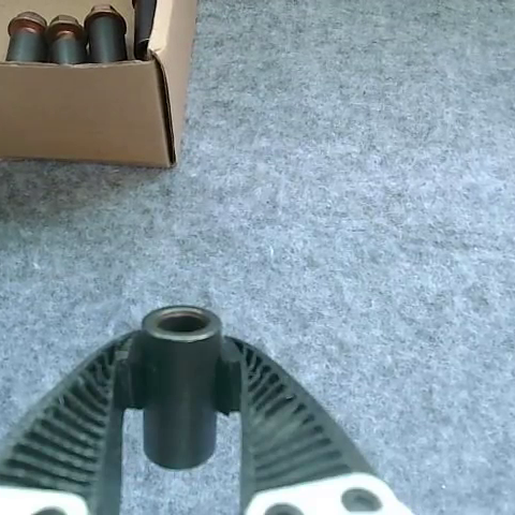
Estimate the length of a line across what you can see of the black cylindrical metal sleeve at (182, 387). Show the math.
True size: about 1.6 cm
Edge pixels: (145, 387), (214, 387)
Apparent size = 214 - 145 = 69 px
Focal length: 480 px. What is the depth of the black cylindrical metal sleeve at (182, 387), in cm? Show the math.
Depth = focal length * true size / apparent size = 480 * 1.6 / 69 = 11.1 cm
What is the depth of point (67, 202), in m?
0.218
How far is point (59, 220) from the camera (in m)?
0.215
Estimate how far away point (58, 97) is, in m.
0.172
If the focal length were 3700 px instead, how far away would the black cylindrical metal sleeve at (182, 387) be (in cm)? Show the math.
Depth = focal length * true size / apparent size = 3700 * 1.6 / 69 = 85.8 cm
